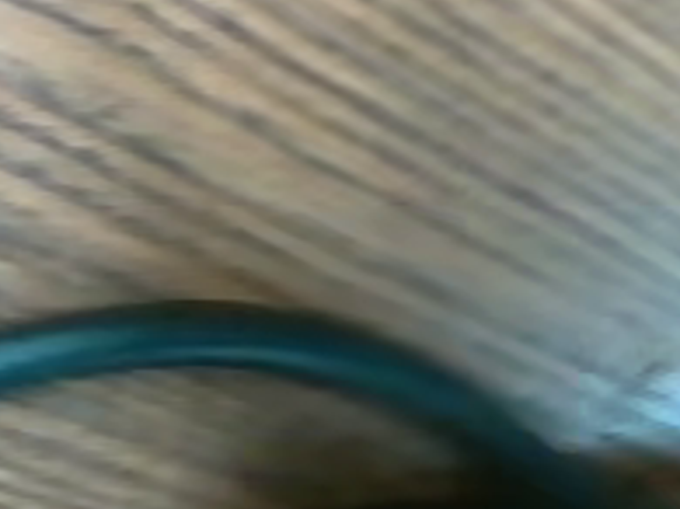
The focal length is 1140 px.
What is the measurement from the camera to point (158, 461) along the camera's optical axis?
4.06 inches

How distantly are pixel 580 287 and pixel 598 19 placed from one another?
0.083 feet

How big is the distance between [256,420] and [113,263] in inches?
0.76

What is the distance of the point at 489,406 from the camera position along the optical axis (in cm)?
11.1

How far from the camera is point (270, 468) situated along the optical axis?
0.347 ft

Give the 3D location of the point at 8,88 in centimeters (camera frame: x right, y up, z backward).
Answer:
(-2.6, 1.3, -9.4)

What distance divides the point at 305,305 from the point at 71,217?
0.02m

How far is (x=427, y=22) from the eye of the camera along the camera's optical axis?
0.10 meters

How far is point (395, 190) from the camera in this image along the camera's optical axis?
104mm

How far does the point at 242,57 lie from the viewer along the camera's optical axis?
9.8 centimetres

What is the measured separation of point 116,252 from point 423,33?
0.03m

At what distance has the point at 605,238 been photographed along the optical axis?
11.0 centimetres

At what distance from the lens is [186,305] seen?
3.97 inches

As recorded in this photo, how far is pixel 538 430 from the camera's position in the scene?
0.11 meters

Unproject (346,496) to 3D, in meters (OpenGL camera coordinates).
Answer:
(0.001, -0.024, -0.108)

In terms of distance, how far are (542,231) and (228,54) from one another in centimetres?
3.3

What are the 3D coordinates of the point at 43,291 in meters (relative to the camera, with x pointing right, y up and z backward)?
(-0.024, -0.003, -0.098)
